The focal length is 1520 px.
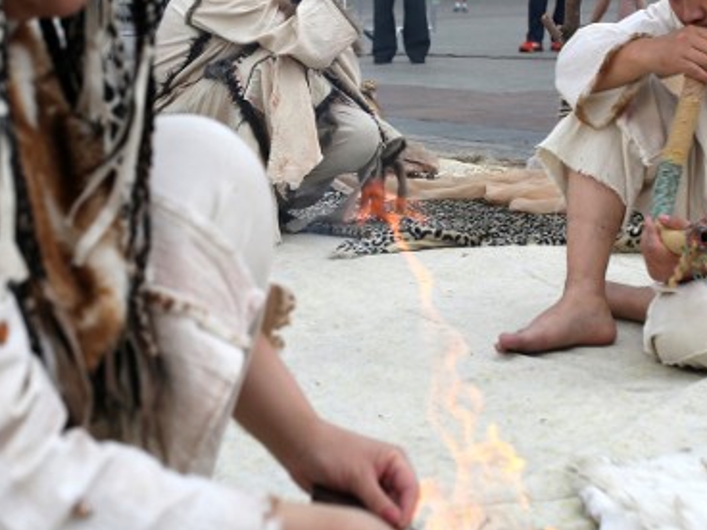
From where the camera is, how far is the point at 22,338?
4.66 feet

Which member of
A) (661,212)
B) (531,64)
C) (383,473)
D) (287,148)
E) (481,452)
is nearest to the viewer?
(383,473)

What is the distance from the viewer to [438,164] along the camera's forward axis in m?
6.44

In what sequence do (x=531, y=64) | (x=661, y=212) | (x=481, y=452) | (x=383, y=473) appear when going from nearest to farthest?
(x=383, y=473) → (x=481, y=452) → (x=661, y=212) → (x=531, y=64)

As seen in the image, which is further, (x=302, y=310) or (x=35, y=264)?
(x=302, y=310)

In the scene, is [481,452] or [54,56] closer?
[54,56]

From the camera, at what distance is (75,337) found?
1625 mm

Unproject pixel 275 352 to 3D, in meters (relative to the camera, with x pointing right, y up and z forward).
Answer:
(-0.11, -0.12, 2.07)

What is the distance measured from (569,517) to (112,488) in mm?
1305

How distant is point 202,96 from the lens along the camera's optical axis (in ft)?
16.3

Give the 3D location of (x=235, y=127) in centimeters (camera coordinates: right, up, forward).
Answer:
(-38, 45, 493)

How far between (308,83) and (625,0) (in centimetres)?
809

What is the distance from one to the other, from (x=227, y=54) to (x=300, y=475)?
3.12 m

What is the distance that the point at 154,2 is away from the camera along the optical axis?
1778 millimetres

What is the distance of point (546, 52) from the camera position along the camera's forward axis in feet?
45.3

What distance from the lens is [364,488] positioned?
2.02 metres

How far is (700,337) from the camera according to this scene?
3278 mm

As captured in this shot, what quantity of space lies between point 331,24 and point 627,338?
1774 millimetres

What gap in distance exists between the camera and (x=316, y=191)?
5325mm

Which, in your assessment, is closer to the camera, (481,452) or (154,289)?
(154,289)

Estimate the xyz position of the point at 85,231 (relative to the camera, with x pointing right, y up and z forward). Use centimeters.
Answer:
(-29, 4, 165)

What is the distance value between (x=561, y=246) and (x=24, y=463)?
355 cm

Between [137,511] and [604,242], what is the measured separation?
2.39 meters
